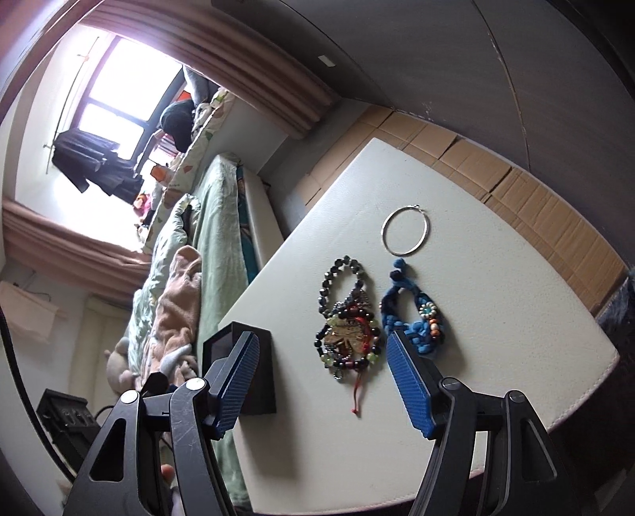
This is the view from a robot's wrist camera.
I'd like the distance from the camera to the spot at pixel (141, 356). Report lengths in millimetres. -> Roughly 1000 millimetres.
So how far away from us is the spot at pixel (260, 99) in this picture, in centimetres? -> Roughly 115.6 centimetres.
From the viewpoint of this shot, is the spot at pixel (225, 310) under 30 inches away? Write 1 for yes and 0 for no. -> 1
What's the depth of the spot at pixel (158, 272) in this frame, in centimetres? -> Roughly 86.0 centimetres.
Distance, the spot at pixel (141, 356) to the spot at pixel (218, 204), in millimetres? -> Roughly 924 millimetres.
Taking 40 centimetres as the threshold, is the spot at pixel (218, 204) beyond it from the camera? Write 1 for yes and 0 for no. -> 1
